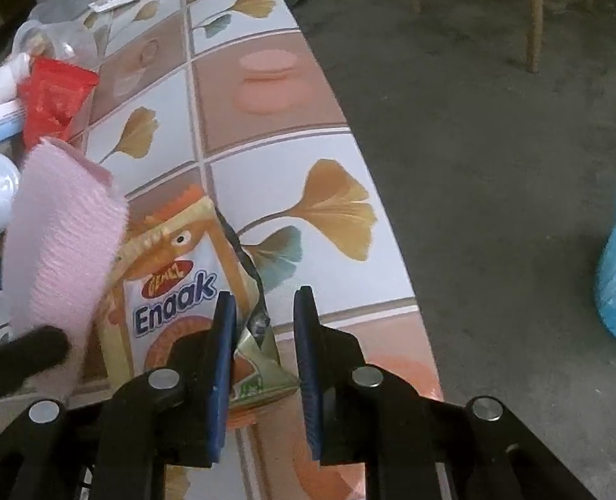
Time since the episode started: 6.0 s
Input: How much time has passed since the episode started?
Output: 6.0 s have passed since the episode started.
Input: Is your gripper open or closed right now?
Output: My gripper is open, with a gap between its fingers.
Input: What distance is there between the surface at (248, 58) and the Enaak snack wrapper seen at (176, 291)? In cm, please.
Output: 15.8 cm.
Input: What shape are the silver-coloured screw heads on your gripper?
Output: Round
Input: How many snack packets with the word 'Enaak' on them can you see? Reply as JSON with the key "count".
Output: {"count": 1}
